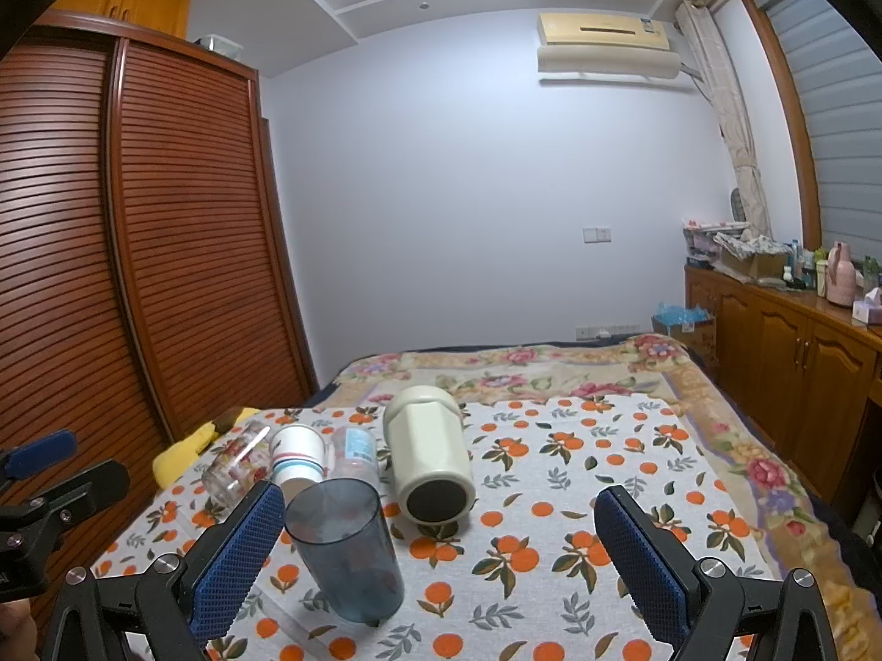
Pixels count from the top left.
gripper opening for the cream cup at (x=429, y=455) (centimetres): 7.2
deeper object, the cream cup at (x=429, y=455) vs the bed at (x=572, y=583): cream cup
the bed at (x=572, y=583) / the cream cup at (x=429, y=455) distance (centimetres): 16.3
